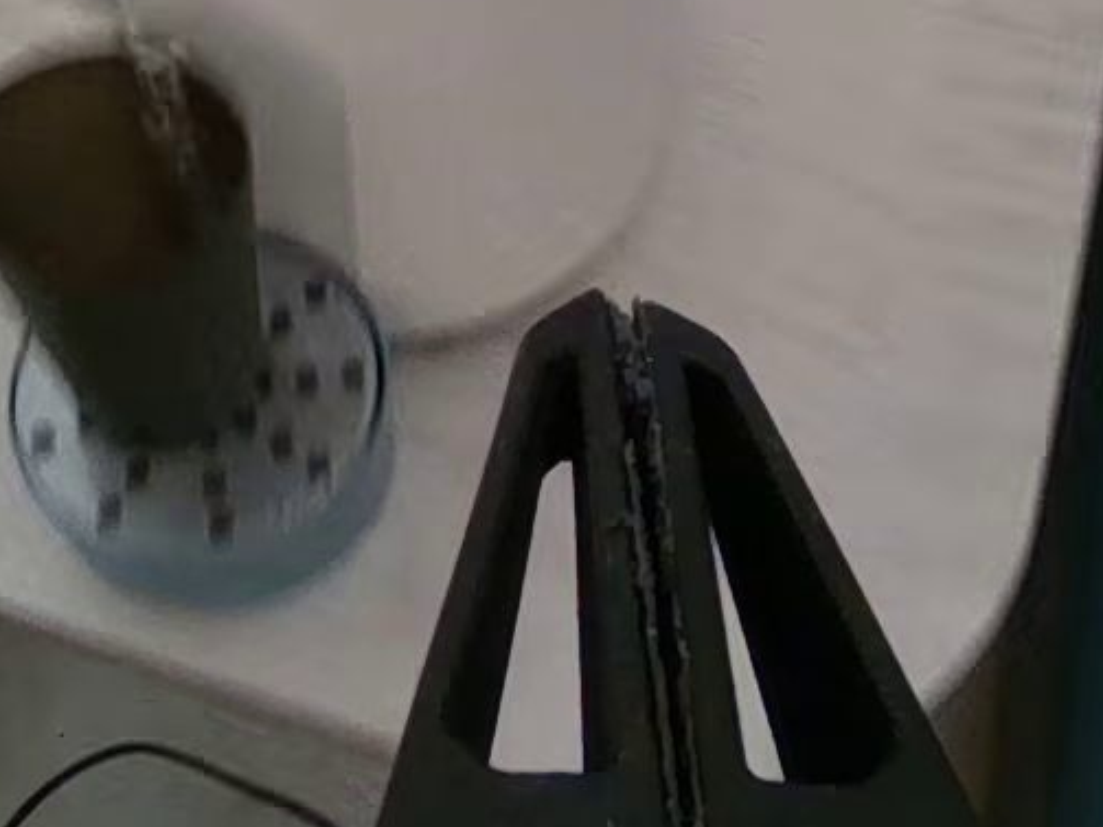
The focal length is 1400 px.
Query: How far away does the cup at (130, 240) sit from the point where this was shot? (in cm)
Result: 37.9 cm
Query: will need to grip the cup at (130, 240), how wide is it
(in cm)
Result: 6.9 cm
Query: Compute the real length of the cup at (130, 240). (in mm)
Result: 108 mm
